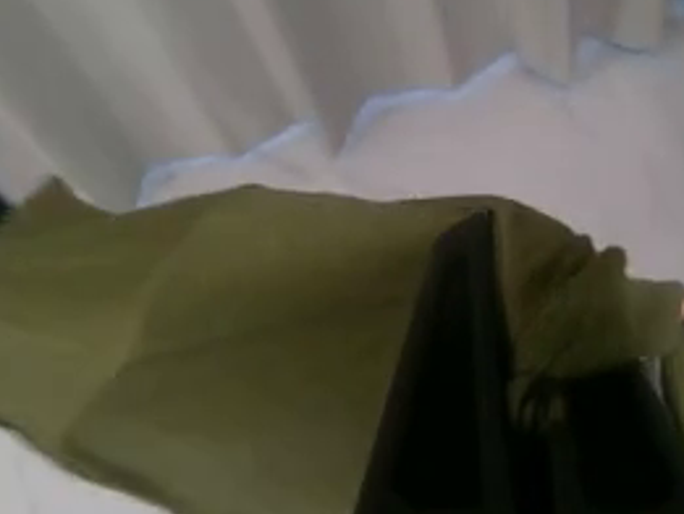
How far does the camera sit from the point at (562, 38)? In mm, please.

1381 millimetres.

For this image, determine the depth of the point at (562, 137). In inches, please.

56.0 inches.

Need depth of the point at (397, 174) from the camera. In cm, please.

146.9 centimetres.

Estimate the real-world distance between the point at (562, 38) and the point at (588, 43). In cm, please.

15.0 centimetres.

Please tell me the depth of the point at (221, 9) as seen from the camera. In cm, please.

132.6 centimetres.

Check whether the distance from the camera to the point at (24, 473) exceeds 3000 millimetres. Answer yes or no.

No.

